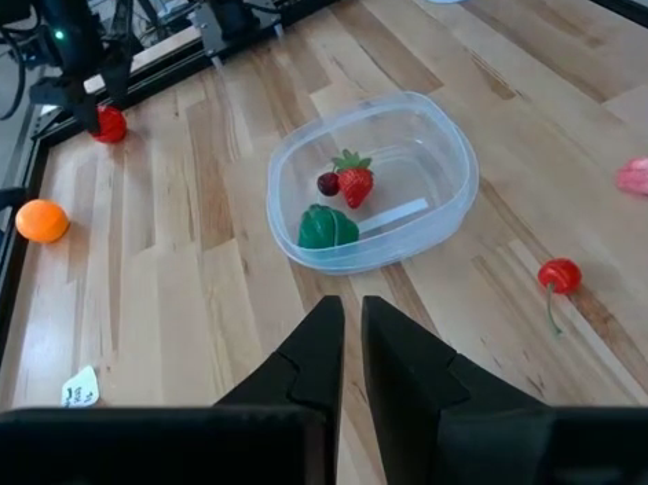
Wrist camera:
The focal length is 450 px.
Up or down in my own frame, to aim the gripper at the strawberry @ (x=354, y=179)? down
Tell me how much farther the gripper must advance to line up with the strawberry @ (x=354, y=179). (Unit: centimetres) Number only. 28.8
